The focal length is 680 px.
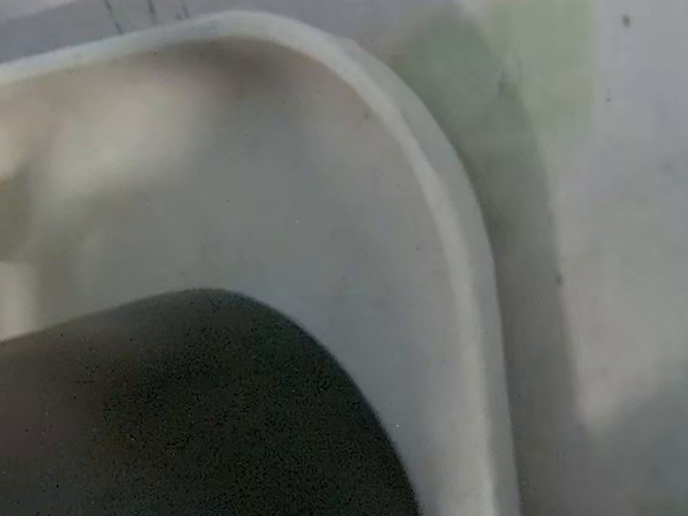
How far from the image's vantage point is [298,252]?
4.36 inches

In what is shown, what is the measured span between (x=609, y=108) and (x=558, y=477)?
0.153ft

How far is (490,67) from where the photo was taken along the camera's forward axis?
8.6cm

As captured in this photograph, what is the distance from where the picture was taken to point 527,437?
3.63 inches

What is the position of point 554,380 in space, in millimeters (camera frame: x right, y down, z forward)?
(28, 15, 88)

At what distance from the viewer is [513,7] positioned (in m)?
0.082

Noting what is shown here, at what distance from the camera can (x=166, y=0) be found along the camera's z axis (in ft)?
0.412

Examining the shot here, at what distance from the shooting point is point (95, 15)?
0.139 metres

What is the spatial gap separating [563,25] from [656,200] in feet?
0.075

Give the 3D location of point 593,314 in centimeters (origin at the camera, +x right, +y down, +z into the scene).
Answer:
(3.2, 0.7, 8.2)

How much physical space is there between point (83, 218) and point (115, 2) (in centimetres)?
3.9

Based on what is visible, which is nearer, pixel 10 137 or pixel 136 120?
pixel 136 120

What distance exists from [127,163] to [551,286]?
8.3 cm

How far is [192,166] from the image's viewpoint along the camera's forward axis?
0.123 metres

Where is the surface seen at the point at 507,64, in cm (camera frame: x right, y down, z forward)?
(2.1, -2.3, 8.4)

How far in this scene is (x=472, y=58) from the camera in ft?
0.287

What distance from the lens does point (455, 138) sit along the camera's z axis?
9.1cm

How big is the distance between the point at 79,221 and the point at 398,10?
8.3cm
